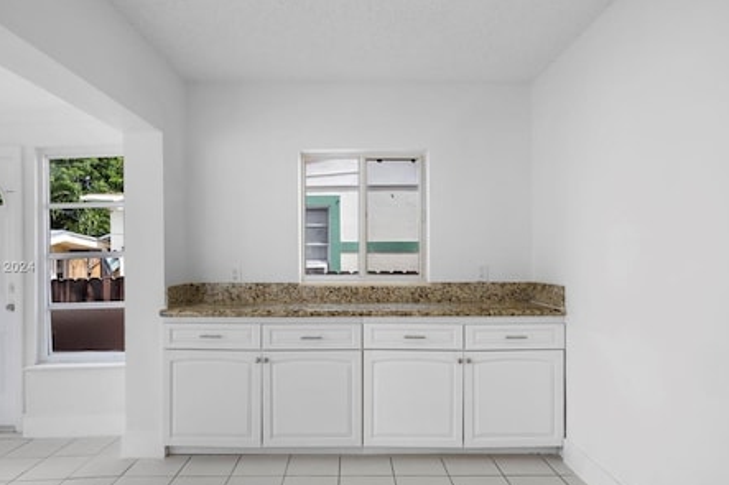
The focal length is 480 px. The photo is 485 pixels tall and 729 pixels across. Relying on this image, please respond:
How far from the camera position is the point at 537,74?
3340 mm

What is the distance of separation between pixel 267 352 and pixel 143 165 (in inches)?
53.9

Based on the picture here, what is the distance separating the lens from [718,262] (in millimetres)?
1707

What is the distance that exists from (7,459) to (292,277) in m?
2.07

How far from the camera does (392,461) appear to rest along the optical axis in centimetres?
281

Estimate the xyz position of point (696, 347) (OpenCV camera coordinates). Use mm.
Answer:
(1214, 389, 1790)

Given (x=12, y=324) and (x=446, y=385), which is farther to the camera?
(x=12, y=324)

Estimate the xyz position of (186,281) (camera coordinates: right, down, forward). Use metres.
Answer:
(-1.23, 0.28, 3.30)

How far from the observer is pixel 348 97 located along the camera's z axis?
344 cm

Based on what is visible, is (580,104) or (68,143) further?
(68,143)

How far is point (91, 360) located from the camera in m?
3.42

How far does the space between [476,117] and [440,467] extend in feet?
7.60

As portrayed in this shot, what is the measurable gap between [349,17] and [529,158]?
1.66 m

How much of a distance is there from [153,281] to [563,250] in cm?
248

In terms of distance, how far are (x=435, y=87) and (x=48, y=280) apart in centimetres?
310

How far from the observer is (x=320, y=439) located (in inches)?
111

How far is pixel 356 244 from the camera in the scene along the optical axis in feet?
12.0

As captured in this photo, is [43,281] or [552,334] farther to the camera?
[43,281]

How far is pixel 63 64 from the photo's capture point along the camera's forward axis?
195 cm

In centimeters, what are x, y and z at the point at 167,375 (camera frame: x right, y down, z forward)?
(-119, 80, 283)

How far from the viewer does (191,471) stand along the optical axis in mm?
2666
